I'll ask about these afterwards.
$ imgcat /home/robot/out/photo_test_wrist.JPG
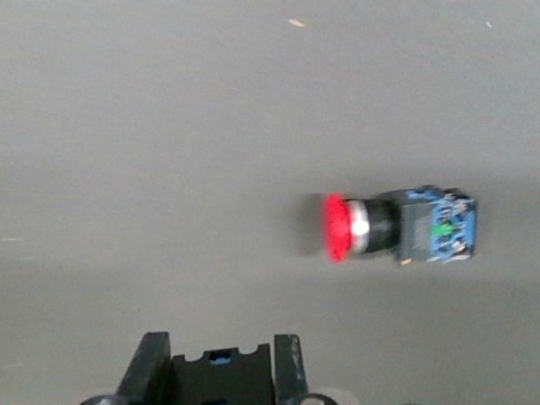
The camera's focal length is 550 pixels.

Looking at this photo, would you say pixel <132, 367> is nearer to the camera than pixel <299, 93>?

Yes

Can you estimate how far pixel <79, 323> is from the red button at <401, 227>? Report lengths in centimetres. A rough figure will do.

20

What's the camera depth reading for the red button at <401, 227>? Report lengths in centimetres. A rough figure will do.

29

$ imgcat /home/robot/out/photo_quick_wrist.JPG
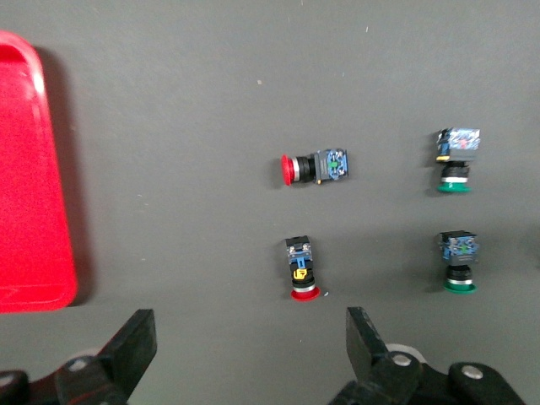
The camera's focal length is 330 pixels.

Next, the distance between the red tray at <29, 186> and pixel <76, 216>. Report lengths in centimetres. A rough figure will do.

7

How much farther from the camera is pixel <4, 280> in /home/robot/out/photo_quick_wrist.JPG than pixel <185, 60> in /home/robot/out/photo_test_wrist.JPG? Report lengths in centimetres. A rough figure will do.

14

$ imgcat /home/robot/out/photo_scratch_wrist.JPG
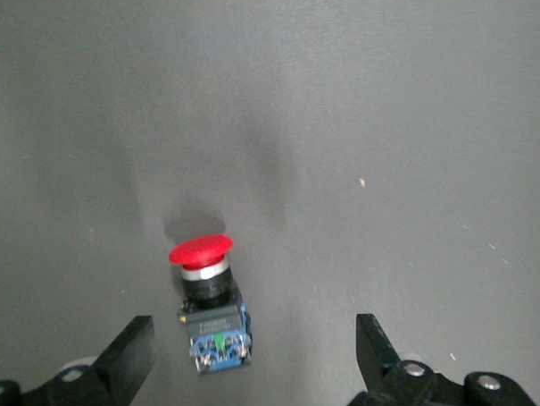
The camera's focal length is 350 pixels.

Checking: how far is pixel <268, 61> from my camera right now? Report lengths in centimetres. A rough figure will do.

22

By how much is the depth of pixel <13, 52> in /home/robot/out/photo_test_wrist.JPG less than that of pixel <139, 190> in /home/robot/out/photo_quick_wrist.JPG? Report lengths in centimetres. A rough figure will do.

13

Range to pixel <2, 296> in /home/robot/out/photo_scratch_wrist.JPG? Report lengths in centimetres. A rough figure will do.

23

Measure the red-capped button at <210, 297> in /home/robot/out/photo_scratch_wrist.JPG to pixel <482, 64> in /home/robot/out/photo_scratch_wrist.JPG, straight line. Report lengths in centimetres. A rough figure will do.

23

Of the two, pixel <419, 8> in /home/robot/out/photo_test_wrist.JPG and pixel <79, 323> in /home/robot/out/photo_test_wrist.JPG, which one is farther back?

pixel <79, 323> in /home/robot/out/photo_test_wrist.JPG

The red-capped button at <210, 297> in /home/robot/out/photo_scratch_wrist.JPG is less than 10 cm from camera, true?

No

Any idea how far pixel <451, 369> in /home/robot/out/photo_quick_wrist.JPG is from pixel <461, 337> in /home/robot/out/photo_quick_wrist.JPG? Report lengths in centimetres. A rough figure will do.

45

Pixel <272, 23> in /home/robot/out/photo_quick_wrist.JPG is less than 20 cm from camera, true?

No

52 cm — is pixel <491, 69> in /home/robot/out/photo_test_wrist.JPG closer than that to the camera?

Yes

